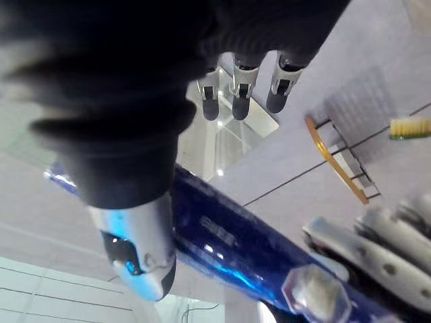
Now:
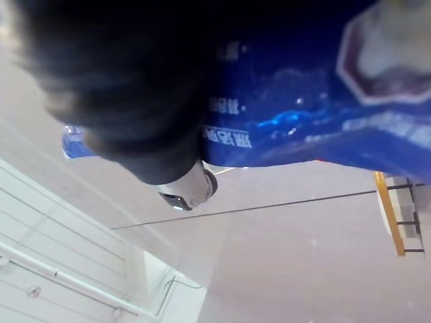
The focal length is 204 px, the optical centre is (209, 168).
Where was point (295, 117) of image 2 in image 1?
moved
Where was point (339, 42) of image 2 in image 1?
moved
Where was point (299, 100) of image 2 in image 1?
moved
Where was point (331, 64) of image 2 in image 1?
moved
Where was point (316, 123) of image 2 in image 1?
moved
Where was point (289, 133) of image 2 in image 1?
moved
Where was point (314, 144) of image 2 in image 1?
moved
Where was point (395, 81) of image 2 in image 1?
moved
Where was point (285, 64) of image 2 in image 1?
moved
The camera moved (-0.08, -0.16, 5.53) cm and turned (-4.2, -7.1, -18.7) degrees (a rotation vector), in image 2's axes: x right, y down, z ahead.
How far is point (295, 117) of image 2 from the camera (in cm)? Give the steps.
Match in image 1: it moved, so can't triangulate
Depth by eye ≈ 9.0 cm
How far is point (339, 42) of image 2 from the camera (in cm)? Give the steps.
Match in image 1: it moved, so can't triangulate
Depth by eye ≈ 7.1 cm
